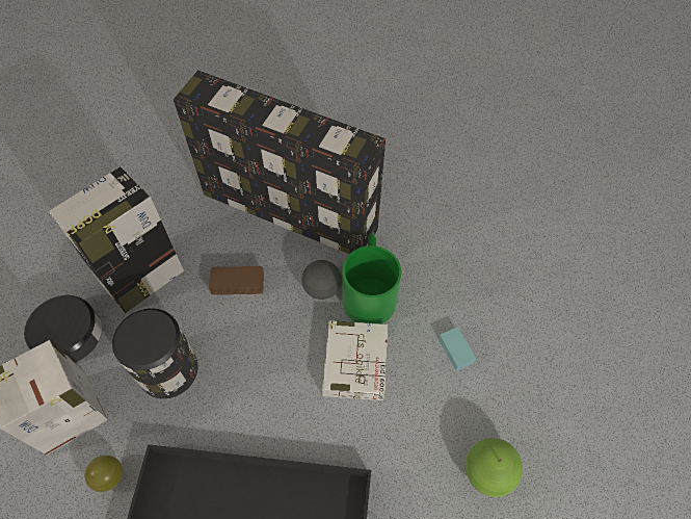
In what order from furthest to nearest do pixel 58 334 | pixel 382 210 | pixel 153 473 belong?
1. pixel 382 210
2. pixel 58 334
3. pixel 153 473

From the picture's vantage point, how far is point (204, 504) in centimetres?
72.2

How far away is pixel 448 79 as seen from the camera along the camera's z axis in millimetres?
1060

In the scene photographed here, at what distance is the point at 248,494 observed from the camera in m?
0.727

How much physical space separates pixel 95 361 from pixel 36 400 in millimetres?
146

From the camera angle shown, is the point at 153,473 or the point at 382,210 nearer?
the point at 153,473

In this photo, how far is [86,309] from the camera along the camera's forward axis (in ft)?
2.647

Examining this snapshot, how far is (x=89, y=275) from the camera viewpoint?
0.871m

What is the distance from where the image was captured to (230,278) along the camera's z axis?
0.846 meters

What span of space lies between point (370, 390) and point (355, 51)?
0.618 metres

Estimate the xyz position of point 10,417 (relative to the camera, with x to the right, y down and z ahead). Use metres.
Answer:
(-0.341, 0.161, 0.656)

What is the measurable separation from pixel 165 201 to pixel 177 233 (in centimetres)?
6.1

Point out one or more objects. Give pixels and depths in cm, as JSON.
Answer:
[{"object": "box", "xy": [120, 237], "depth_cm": 73.1}, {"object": "ball", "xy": [321, 279], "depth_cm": 81.2}]

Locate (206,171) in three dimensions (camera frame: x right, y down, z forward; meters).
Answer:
(-0.192, -0.123, 0.874)

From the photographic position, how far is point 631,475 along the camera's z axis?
73.9cm

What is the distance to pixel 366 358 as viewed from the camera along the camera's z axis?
782 mm

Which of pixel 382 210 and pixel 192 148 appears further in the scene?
pixel 382 210

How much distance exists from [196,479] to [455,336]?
1.172 ft
